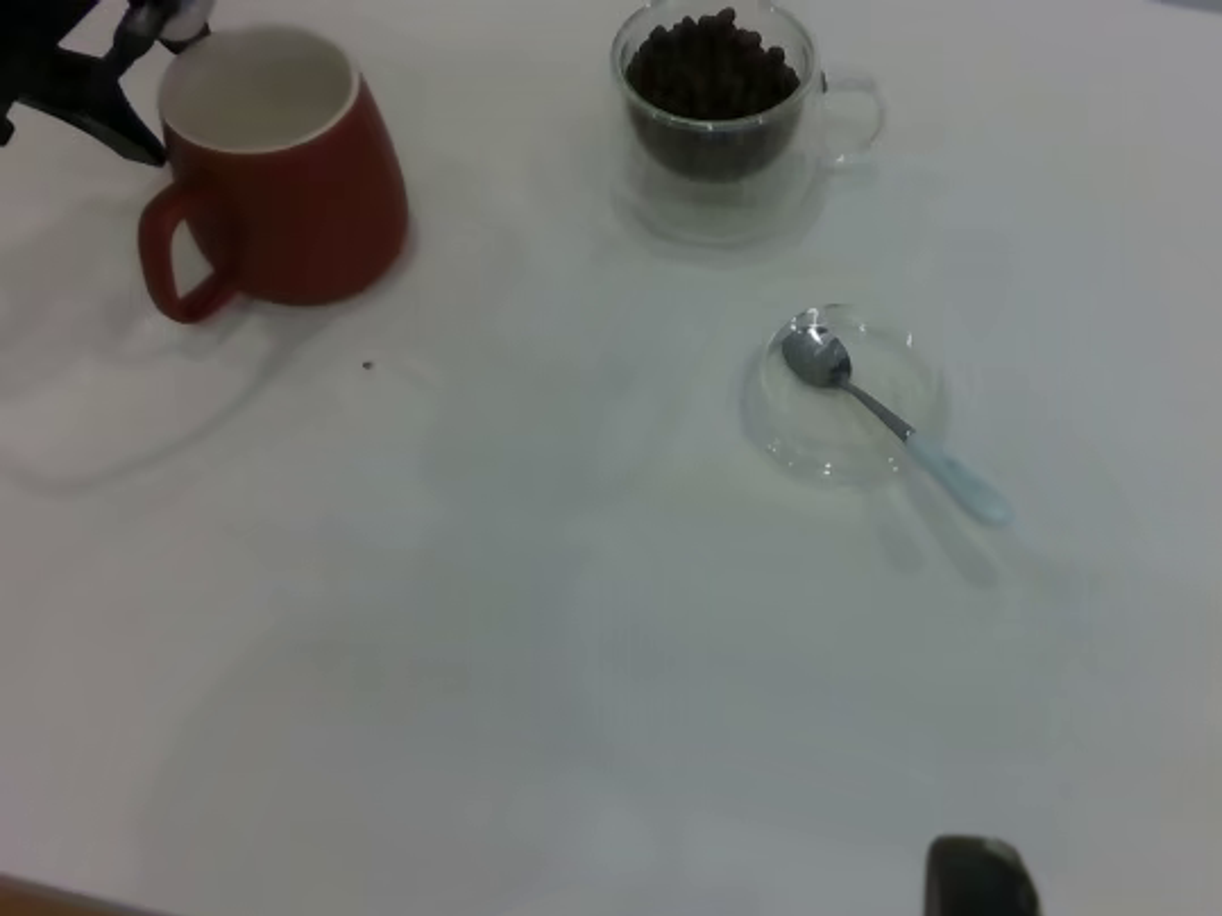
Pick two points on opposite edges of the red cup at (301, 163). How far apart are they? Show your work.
Physical size ≈ 8.7 cm
Edge pixels: (172, 180), (395, 152)
Apparent size = √((395 − 172)² + (180 − 152)²) = 225 px
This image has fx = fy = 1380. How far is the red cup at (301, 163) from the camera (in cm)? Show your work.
Distance from the camera = focal length × physical size ÷ apparent size = 1380 × 8.7 ÷ 225 = 53.4 cm
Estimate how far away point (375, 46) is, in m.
0.69
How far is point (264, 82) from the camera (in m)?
0.57
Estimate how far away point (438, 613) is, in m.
0.53
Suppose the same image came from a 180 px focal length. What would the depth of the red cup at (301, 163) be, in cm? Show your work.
Distance from the camera = focal length × physical size ÷ apparent size = 180 × 8.7 ÷ 225 = 7.0 cm
